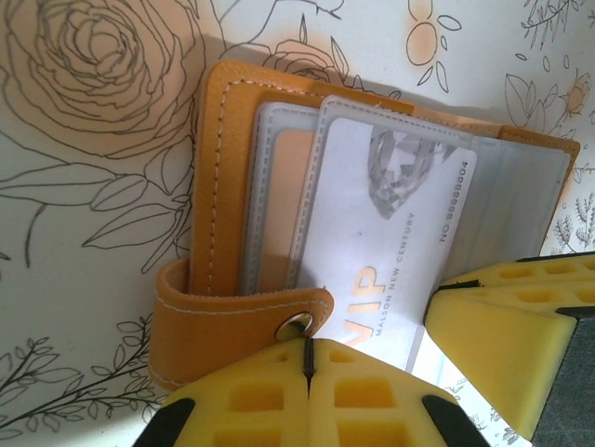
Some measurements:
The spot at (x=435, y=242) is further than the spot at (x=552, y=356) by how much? 2.5 cm
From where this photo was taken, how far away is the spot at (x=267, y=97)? 7.4 cm
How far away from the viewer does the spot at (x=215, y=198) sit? 7.4 cm
